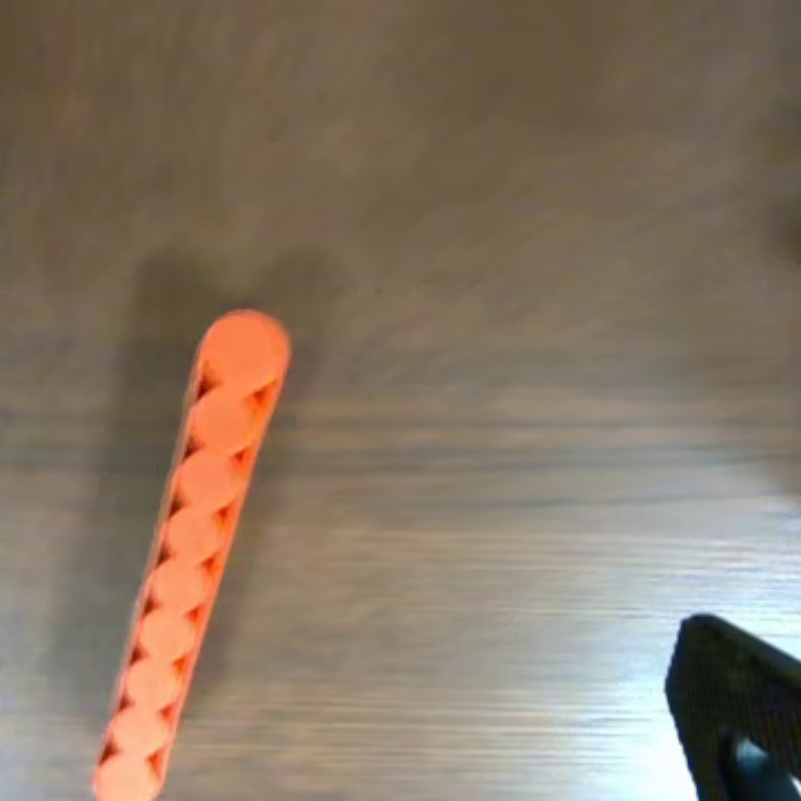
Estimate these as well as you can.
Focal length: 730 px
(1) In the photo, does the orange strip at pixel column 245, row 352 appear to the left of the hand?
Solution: Yes.
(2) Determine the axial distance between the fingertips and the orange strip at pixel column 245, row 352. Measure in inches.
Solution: 3.1in.
